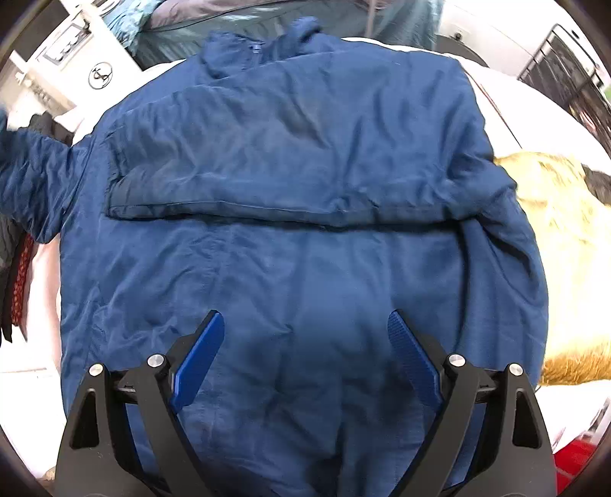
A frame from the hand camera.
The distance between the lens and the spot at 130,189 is 23.6 centimetres.
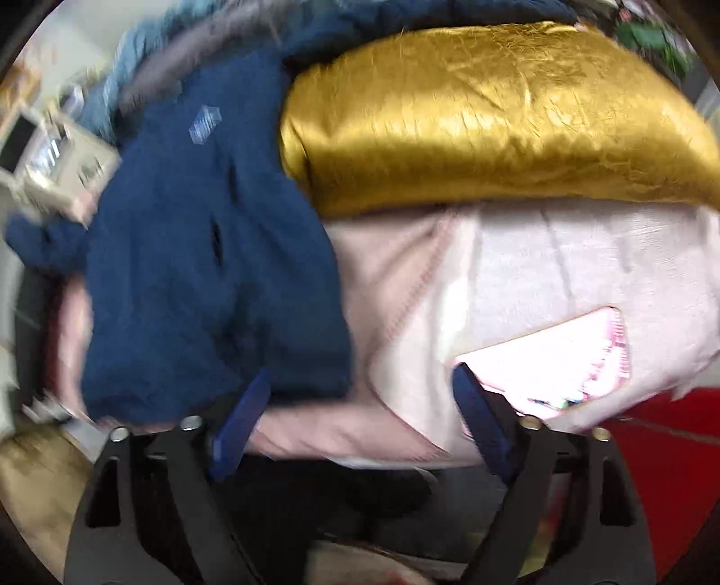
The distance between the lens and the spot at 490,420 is 7.5 centimetres.
